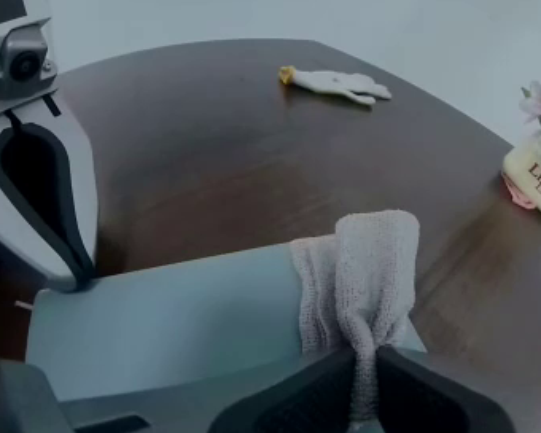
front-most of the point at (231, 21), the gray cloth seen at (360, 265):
the gray cloth seen at (360, 265)
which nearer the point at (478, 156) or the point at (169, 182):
the point at (169, 182)
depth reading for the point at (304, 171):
23.5 cm
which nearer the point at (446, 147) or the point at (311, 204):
the point at (311, 204)
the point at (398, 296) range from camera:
9.9 cm
